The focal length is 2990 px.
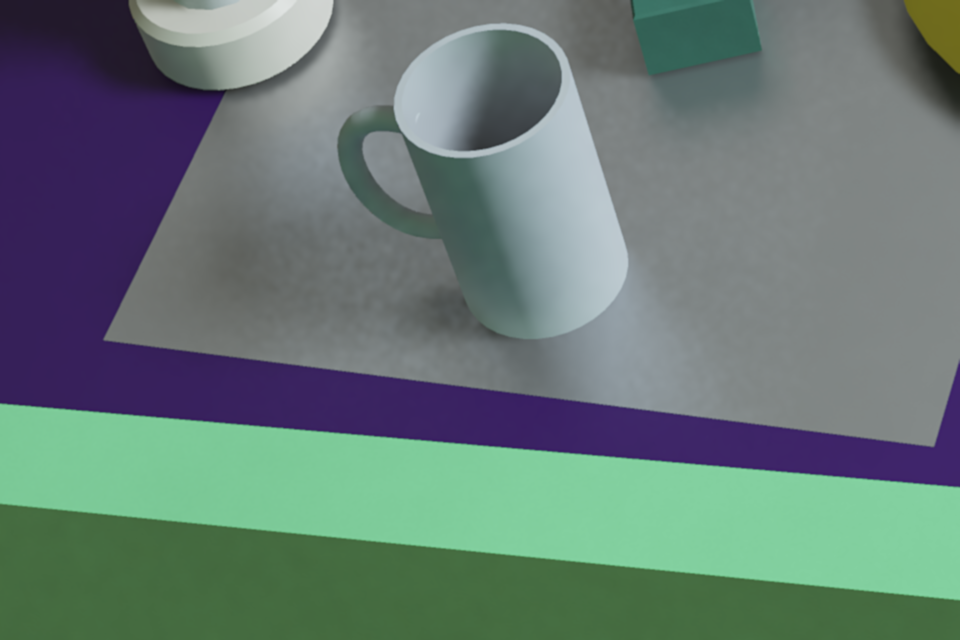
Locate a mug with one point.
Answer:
[507,198]

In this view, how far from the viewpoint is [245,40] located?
1.272m

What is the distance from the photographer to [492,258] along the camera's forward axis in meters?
1.132

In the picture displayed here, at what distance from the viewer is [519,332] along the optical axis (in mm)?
1167

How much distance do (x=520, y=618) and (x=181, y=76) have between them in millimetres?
839

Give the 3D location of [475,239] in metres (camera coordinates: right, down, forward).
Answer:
(-0.002, -0.030, 1.126)

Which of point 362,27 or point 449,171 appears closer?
point 449,171

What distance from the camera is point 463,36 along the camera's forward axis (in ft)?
3.702

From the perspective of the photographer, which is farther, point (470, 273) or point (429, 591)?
point (470, 273)

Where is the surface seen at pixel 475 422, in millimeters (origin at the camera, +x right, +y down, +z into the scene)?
(-2, 39, 1149)

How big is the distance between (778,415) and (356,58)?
0.282 m

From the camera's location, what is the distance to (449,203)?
3.659 feet

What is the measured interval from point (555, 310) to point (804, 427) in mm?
111

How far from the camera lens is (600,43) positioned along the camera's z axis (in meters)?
1.261

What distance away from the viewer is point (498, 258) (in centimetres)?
113.2

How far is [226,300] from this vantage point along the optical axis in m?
1.220

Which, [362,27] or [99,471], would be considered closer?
[99,471]

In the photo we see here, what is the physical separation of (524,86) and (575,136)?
0.159 feet
